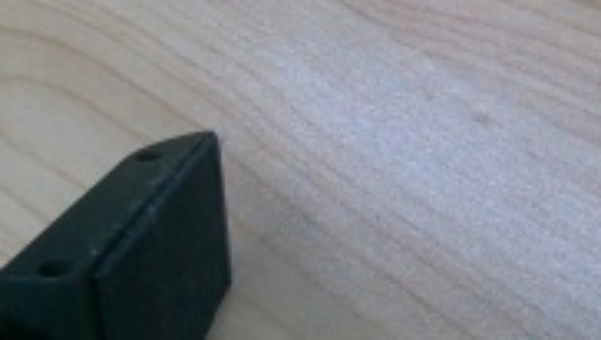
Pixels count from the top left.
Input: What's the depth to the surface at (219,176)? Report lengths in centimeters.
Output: 9.3 cm.
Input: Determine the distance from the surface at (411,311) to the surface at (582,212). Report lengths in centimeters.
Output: 3.0 cm.
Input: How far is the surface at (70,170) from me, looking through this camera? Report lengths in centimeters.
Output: 11.9 cm.
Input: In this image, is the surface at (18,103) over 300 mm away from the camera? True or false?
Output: False.
